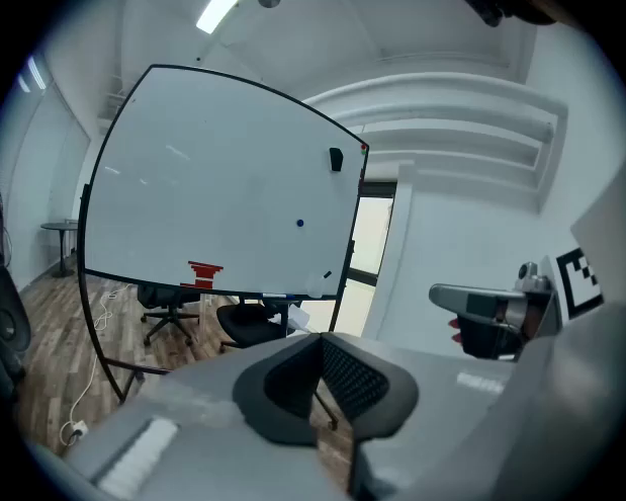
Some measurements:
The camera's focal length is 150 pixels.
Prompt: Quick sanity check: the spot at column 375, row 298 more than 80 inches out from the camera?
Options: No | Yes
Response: No

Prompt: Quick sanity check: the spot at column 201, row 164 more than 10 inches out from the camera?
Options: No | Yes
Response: Yes

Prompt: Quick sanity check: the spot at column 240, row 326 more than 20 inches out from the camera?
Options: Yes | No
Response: Yes

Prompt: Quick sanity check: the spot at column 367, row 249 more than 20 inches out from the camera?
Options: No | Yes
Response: Yes

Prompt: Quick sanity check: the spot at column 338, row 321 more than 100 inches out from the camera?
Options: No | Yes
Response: No

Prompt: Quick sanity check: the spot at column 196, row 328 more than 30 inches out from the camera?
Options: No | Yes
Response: Yes

